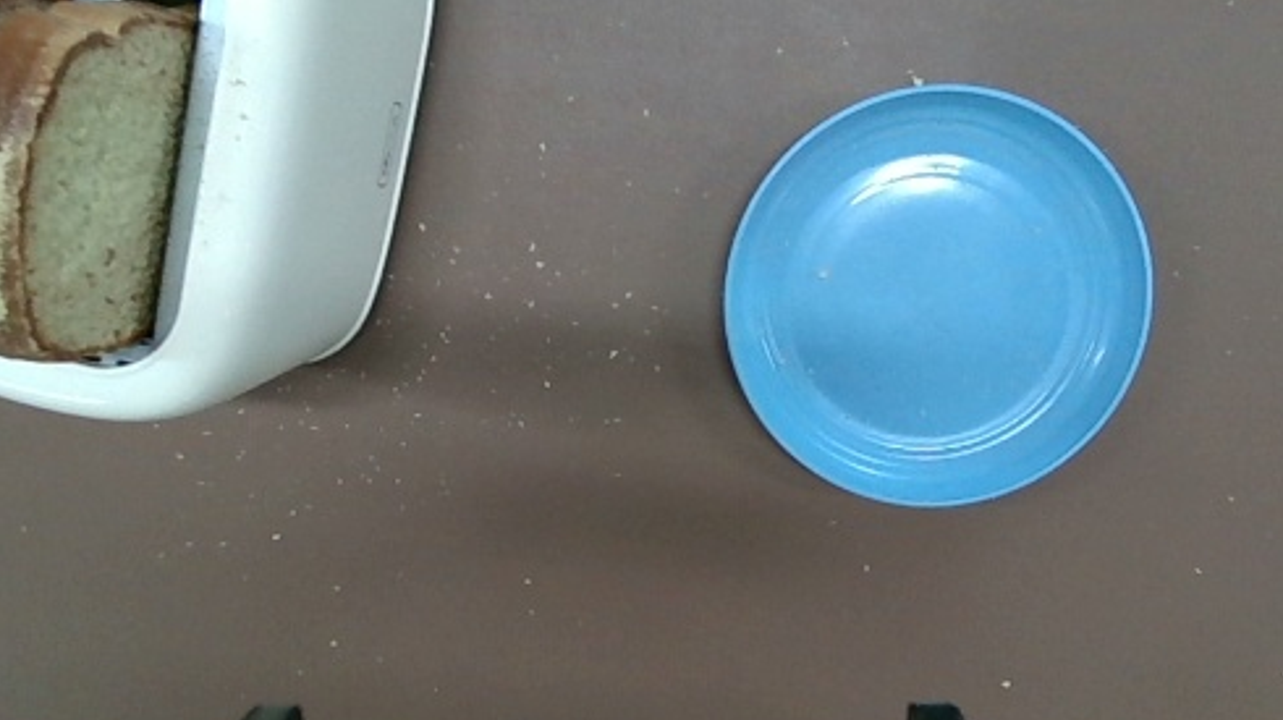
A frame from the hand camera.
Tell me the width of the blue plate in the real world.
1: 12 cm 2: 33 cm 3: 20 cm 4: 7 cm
3: 20 cm
